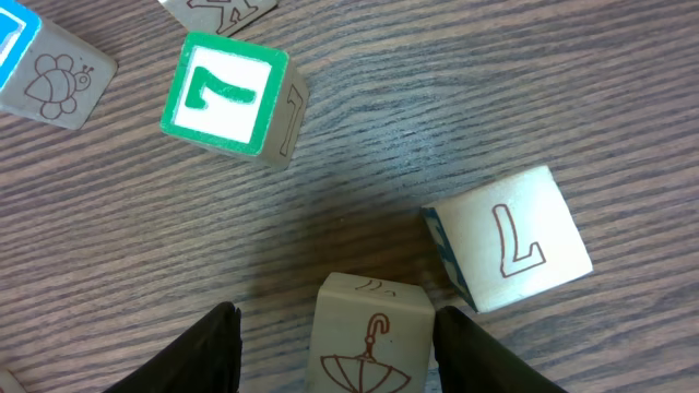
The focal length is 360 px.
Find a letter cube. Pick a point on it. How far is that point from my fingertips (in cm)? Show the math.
Where the fingertips would meet: pixel (345, 324), depth ≈ 9.5 cm
Letter cube: pixel (238, 93), depth ≈ 9.3 cm
Ahead = object depth − fingertip depth = 9.3 − 9.5 = -0.2 cm
Right of the fingertips ≈ -2.8 cm
Down from the fingertips ≈ -6.2 cm
Distance = √(ahead² + right² + down²) = √((-0.2)² + (-2.8)² + (-6.2)²) = 6.8 cm
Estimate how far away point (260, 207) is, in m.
0.122
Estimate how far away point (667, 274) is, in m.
0.111
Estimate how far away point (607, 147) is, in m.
0.114
